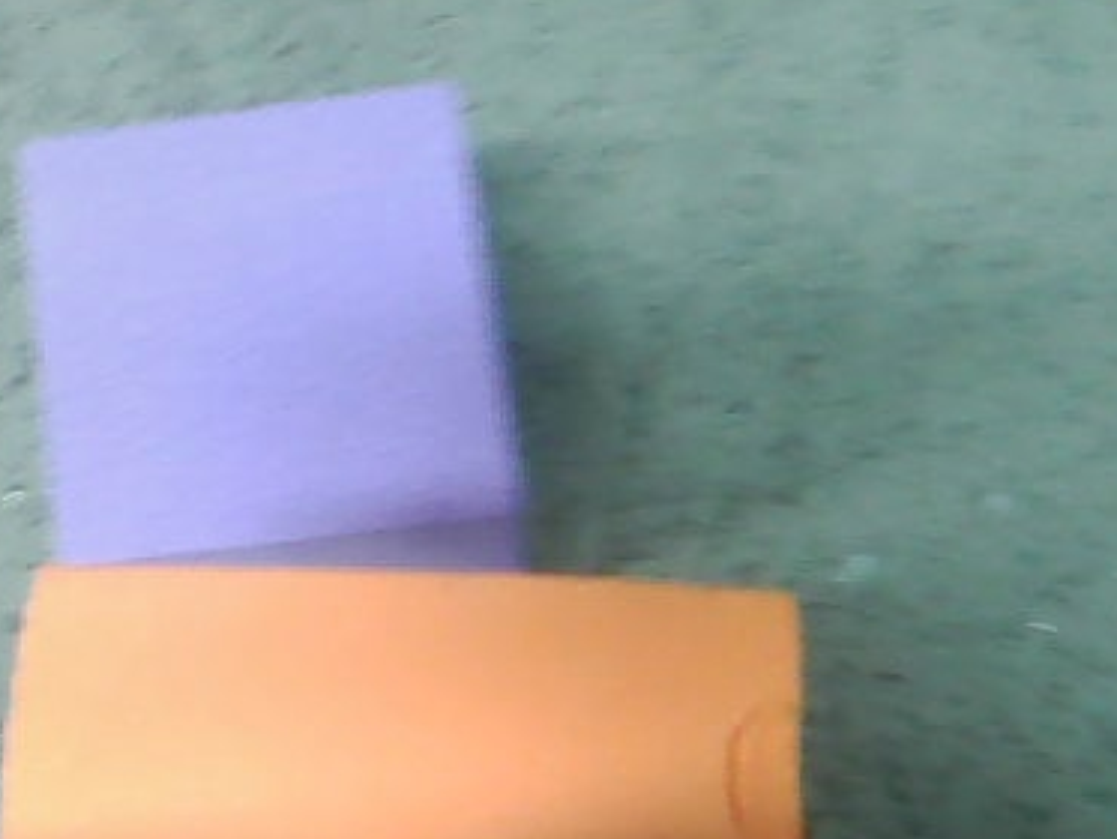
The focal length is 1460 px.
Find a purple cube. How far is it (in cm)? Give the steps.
Location: (277, 391)
Endpoints: (41, 365), (497, 325)
Apparent size = √((497 − 41)² + (365 − 325)²) = 458 px
True size ≈ 6.1 cm
Depth = focal length × true size / apparent size = 1460 × 6.1 / 458 = 19.4 cm
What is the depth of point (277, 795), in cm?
10.6
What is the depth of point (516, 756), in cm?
10.7
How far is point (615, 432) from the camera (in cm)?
24.9
